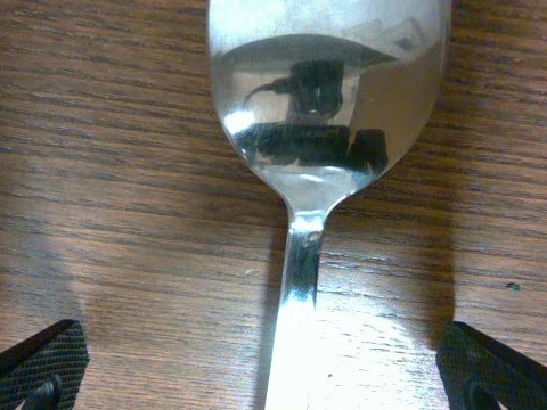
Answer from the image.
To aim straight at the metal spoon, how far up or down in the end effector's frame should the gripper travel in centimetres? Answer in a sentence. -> The TCP, moving up or down in the tool frame to center on the metal spoon, needs to go 6.6 centimetres up.
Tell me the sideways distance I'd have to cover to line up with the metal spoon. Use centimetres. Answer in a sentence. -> Compared with the fingertips, the metal spoon sits off to the side by 1.3 centimetres to the right.
